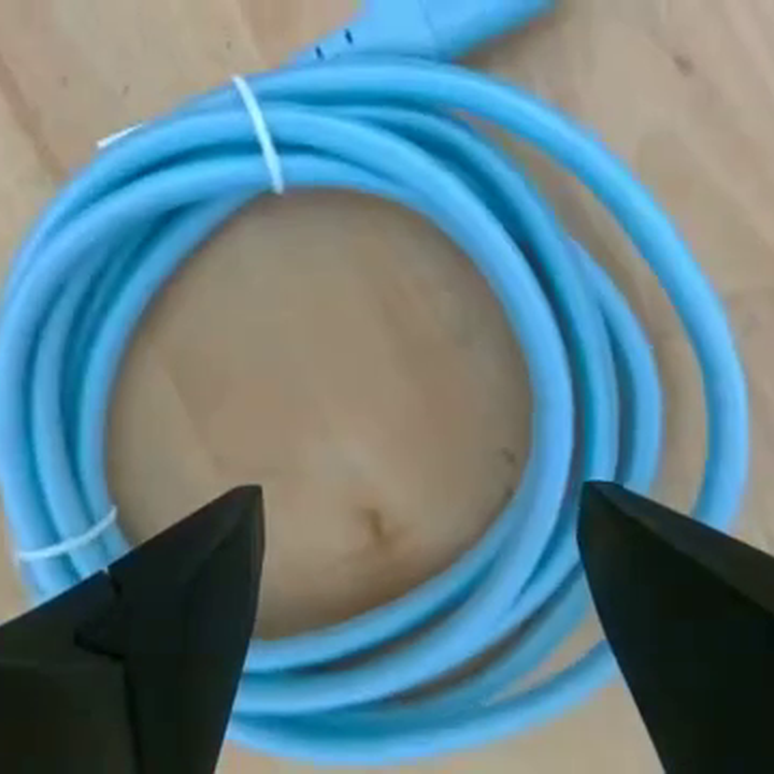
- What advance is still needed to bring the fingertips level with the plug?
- ~42 mm
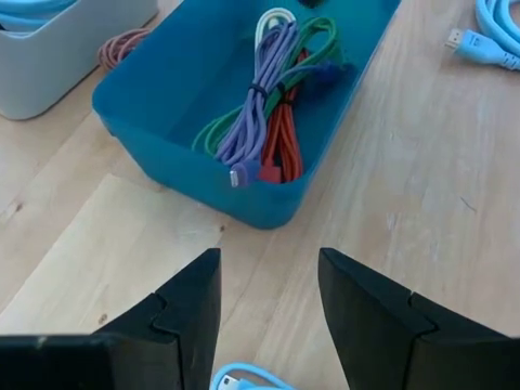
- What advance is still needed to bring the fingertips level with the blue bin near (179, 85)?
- ~161 mm
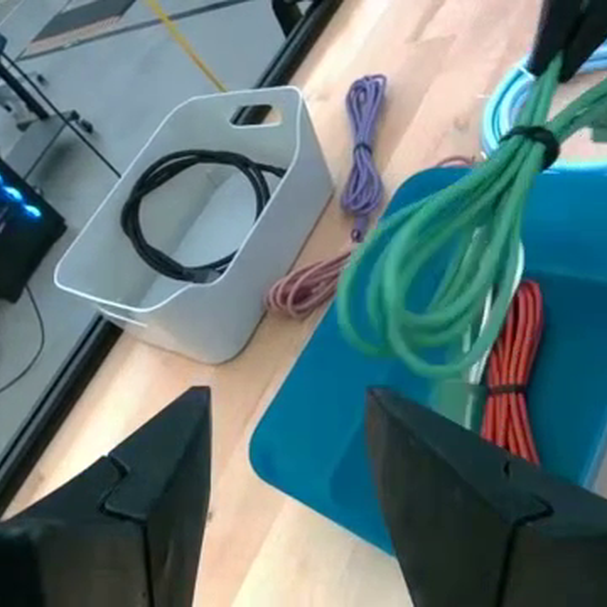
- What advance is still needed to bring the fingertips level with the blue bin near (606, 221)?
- ~151 mm
